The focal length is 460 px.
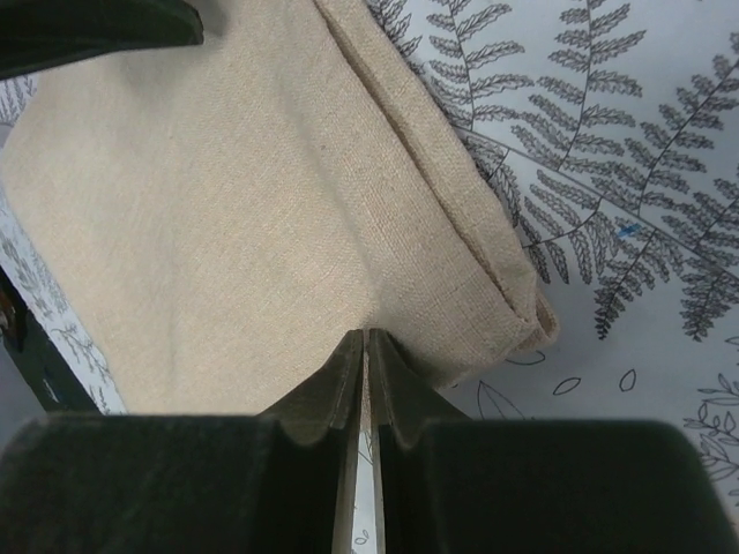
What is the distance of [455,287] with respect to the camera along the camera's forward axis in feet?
0.385

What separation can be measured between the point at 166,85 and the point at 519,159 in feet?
0.500

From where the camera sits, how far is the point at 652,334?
0.342 feet

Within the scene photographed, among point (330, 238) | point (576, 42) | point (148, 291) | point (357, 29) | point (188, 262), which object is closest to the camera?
point (576, 42)

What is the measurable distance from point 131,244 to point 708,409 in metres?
0.246

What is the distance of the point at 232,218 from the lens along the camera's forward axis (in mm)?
181

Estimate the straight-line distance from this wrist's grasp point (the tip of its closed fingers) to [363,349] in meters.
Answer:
0.024

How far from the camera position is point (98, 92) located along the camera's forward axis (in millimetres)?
221

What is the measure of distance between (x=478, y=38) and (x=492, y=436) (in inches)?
4.19

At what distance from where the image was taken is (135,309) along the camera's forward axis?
0.244 meters

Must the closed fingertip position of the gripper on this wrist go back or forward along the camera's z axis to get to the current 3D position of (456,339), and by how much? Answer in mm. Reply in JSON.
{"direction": "back", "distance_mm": 31}

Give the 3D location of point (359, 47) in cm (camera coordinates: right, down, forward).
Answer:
(-0.3, -6.6, 12.6)

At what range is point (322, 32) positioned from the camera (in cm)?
13.1

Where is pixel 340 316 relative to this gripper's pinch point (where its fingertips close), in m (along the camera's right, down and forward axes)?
(-0.009, -0.007, 0.009)

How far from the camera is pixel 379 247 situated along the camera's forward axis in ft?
0.427

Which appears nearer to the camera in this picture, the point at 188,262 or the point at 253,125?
the point at 253,125

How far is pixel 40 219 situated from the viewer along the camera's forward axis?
276 mm

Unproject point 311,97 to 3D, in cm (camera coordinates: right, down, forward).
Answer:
(-1.8, -5.6, 13.8)

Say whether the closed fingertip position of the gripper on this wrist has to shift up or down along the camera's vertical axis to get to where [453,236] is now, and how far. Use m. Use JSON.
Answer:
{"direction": "up", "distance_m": 0.031}

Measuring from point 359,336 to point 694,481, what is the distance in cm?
10.7

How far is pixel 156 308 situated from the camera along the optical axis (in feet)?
0.761

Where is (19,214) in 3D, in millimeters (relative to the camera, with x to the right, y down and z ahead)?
(-223, -43, 285)

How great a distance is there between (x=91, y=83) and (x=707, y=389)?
274 millimetres

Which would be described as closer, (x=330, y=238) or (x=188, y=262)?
(x=330, y=238)

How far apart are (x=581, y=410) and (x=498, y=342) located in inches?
1.25

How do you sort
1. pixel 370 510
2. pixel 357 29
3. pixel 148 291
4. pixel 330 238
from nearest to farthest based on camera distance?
1. pixel 357 29
2. pixel 330 238
3. pixel 370 510
4. pixel 148 291
